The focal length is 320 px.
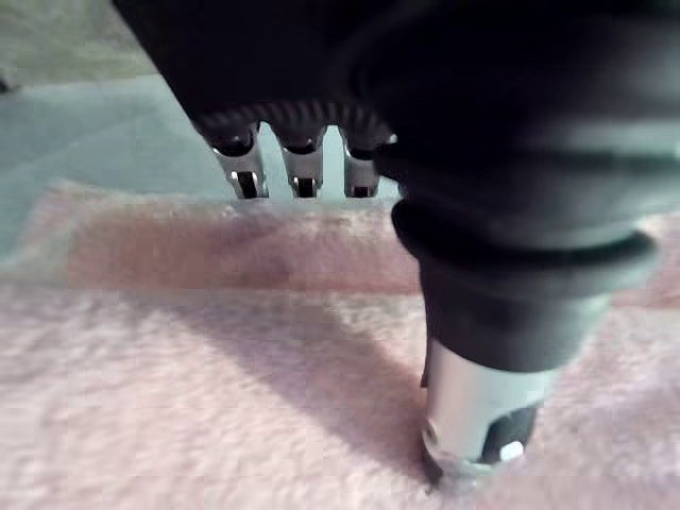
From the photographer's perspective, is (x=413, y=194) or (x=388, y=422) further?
(x=388, y=422)

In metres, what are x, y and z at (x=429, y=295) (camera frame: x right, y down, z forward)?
(0.019, 0.007, 0.075)

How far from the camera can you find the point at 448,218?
6.1cm

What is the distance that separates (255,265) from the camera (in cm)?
13.8

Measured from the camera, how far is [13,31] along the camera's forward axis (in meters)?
0.154

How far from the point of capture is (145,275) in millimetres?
142

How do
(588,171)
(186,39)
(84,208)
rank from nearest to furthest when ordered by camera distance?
(588,171) → (186,39) → (84,208)

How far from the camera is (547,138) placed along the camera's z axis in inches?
1.85

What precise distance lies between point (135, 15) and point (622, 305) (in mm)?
187

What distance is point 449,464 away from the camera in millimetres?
95

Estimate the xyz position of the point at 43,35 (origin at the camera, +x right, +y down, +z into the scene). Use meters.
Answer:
(-0.155, -0.116, 0.158)

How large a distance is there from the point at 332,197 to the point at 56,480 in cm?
14.6

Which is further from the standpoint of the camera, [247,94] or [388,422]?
[388,422]

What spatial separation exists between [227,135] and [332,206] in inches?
1.85

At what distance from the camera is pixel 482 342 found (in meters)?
0.067

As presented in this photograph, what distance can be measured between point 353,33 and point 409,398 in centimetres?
10.2

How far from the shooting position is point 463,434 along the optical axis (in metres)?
0.087

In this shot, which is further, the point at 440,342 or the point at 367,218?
the point at 367,218

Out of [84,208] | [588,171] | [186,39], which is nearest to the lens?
[588,171]

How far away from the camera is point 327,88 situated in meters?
0.072

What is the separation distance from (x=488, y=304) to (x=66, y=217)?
0.172m

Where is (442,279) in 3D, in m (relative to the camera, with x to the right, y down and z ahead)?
(0.020, 0.003, 0.067)

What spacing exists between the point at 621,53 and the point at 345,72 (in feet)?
0.151
